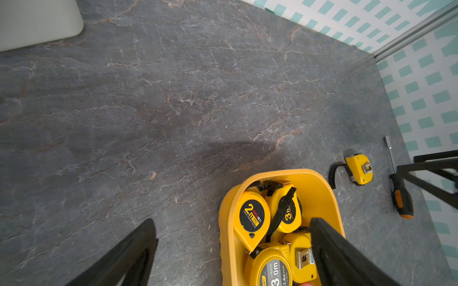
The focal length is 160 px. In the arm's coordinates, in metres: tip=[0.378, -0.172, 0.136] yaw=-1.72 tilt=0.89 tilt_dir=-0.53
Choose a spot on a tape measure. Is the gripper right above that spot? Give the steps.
Tape measure: pixel (252, 217)
Spot straight below the gripper: (191, 213)
Offset right in the picture ≈ 0.071 m
Offset up in the picture ≈ -0.006 m
Picture right, in the arm's axes = (cos(yaw), sin(yaw)) = (cos(-1.72), sin(-1.72)) = (-0.149, -0.989)
Picture up, in the arm's axes = (-sin(yaw), cos(yaw)) = (0.989, -0.149)
Move = offset right × picture right + offset up × picture up = 0.071 × (-0.149, -0.989) + (-0.006) × (0.989, -0.149) = (-0.017, -0.069) m
New position = tip + move = (0.378, -0.172) + (-0.017, -0.069) = (0.361, -0.241) m
Length of the move = √((-0.017)² + (-0.069)²) = 0.071 m
Lined up (within 0.02 m)? 0.071 ≥ 0.02, so no
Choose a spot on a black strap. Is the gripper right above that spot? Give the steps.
Black strap: pixel (283, 205)
Spot straight below the gripper: (191, 213)
Offset right in the picture ≈ 0.112 m
Offset up in the picture ≈ 0.008 m
Picture right, in the arm's axes = (cos(yaw), sin(yaw)) = (cos(-1.72), sin(-1.72)) = (-0.149, -0.989)
Picture up, in the arm's axes = (-sin(yaw), cos(yaw)) = (0.989, -0.149)
Move = offset right × picture right + offset up × picture up = 0.112 × (-0.149, -0.989) + 0.008 × (0.989, -0.149) = (-0.009, -0.112) m
New position = tip + move = (0.378, -0.172) + (-0.009, -0.112) = (0.369, -0.284) m
Length of the move = √((-0.009)² + (-0.112)²) = 0.112 m
Lined up (within 0.02 m)? 0.112 ≥ 0.02, so no
